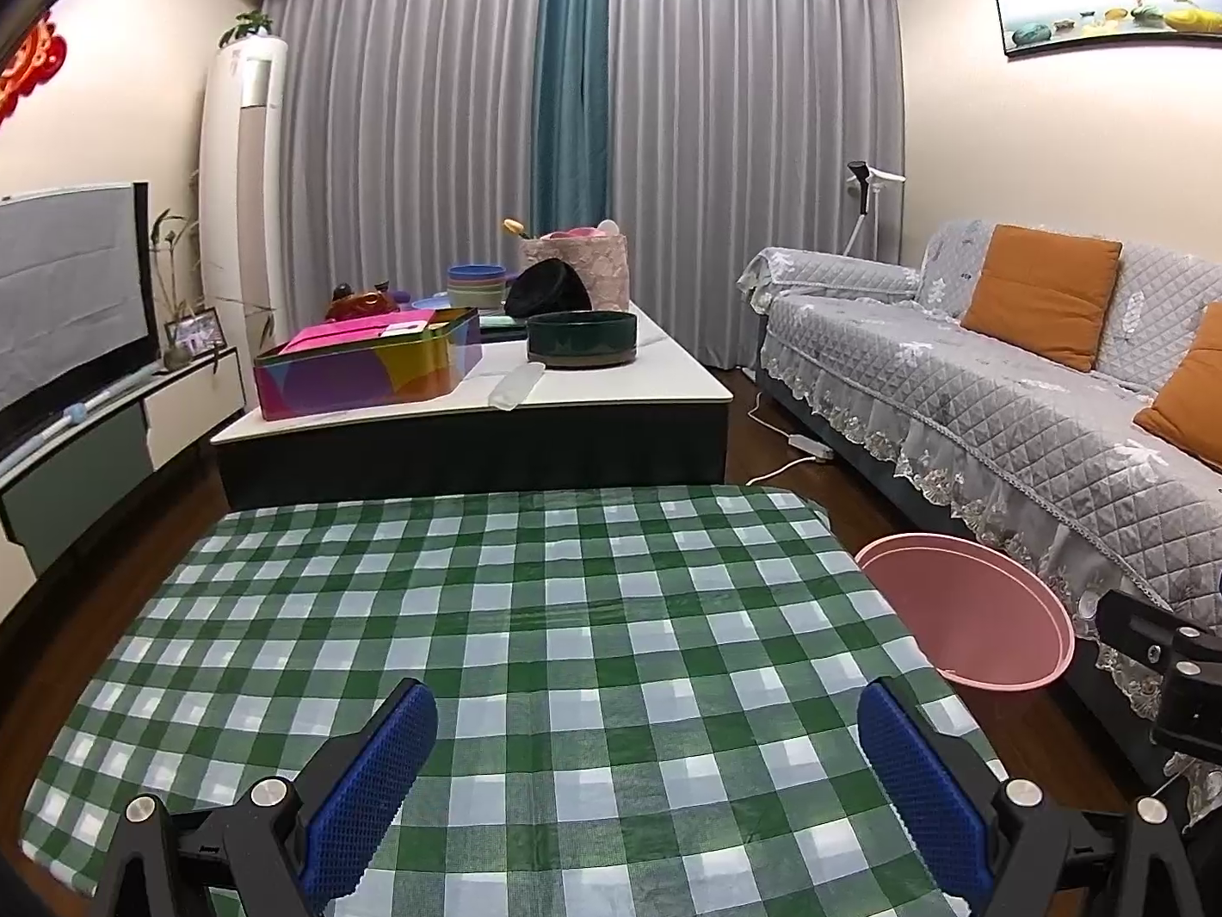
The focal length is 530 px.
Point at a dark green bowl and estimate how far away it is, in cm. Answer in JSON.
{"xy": [560, 337], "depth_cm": 60.5}
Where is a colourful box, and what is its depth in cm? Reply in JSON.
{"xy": [398, 357], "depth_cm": 48.7}
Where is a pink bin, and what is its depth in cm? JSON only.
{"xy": [985, 622], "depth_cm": 53.7}
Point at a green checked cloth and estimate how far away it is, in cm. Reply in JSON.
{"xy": [646, 823], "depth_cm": 24.1}
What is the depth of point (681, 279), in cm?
219.4
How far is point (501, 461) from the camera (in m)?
0.523
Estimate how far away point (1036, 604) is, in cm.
46.7
